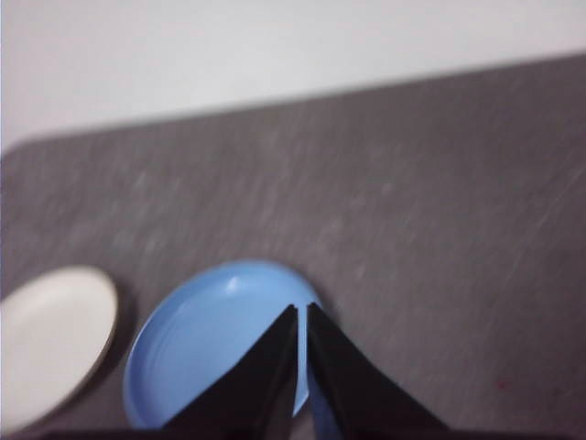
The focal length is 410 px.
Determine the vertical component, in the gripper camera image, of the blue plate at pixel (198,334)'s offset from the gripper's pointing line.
0.196m down.

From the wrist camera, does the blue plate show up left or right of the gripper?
Left.

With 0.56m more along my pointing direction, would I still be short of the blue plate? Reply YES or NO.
NO.

